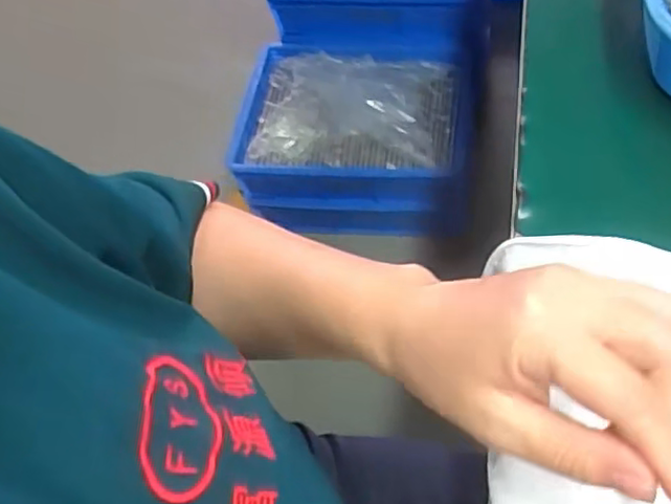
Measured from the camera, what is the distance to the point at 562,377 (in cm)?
21.0

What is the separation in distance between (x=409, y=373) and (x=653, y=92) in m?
0.31

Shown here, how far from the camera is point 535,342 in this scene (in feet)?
0.69

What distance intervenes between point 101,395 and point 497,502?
0.662 ft

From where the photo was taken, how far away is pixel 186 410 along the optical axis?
0.782ft

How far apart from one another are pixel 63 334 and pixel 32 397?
0.02m

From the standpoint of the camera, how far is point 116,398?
0.22 meters

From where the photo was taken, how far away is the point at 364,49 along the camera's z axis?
124.0 cm

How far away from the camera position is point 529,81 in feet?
1.51

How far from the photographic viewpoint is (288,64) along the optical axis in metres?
1.27

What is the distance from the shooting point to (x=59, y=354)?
0.704 feet

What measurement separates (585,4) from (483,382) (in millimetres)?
379

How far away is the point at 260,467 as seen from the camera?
0.800 feet

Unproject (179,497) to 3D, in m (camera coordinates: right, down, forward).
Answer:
(-0.043, 0.072, 0.221)

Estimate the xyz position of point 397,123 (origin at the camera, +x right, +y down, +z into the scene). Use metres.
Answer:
(0.113, -0.222, 1.128)

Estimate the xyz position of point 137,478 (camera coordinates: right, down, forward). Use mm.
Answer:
(-54, 65, 217)
